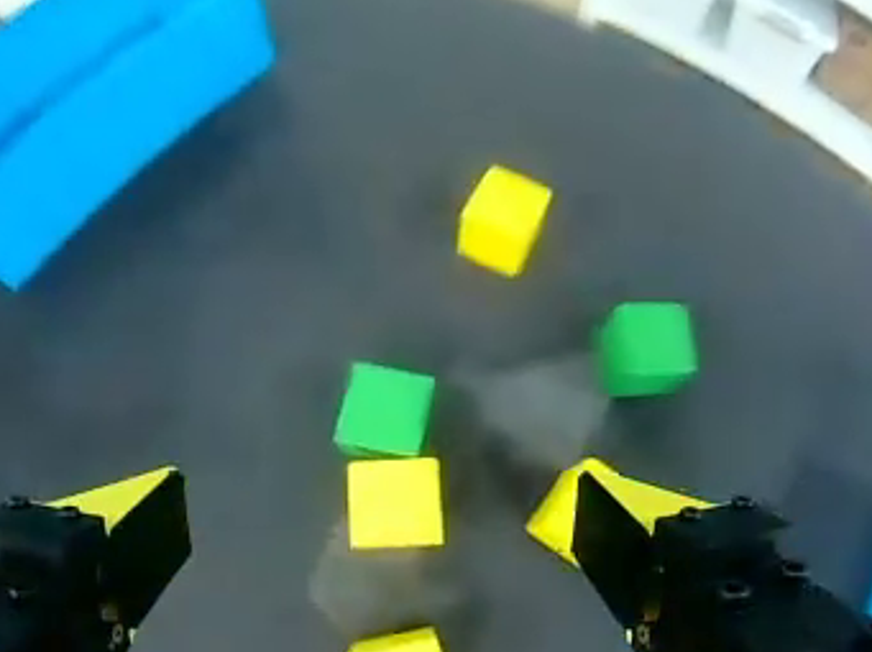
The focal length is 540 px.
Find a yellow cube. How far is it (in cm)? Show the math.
Pixel: (397, 502)
Edge pixels: (345, 505), (440, 502)
Apparent size = sqrt((440 - 345)**2 + (505 - 502)**2) = 95 px
Actual size ~ 3.1 cm
Distance = focal length * actual size / apparent size = 540 * 3.1 / 95 = 17.6 cm
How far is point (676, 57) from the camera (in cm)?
129.8
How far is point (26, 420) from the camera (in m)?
0.215
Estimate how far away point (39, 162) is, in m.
0.217
